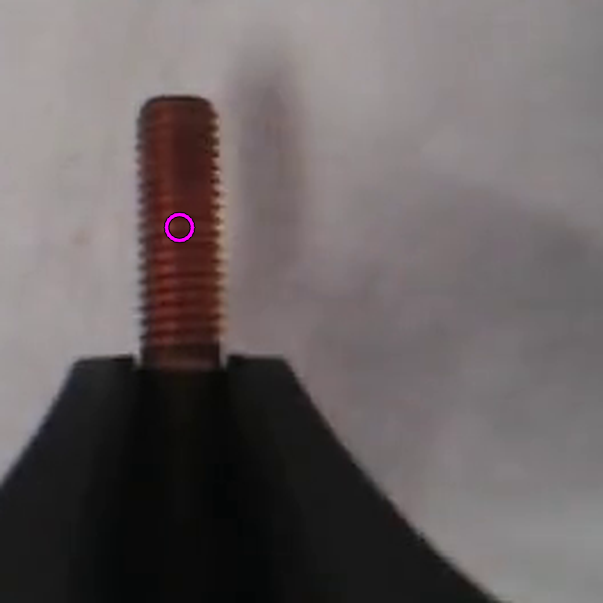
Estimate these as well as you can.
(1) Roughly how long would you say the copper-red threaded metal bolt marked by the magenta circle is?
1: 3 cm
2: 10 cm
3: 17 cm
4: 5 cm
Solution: 1
